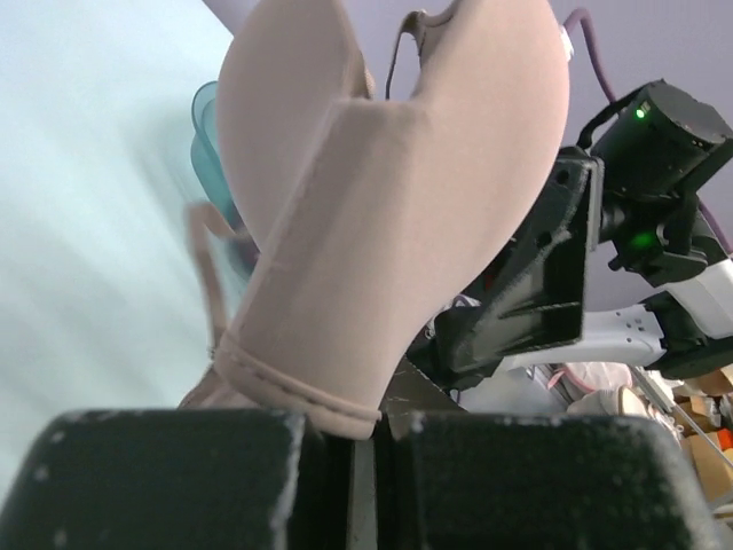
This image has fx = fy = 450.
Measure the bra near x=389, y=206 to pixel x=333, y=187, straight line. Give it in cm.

1.2 cm

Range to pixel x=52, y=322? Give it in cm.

34.5 cm

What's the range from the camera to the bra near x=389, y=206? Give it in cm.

8.9 cm

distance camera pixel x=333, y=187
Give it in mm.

89 mm

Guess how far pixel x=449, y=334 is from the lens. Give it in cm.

50.2 cm

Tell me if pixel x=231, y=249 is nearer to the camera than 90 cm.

yes

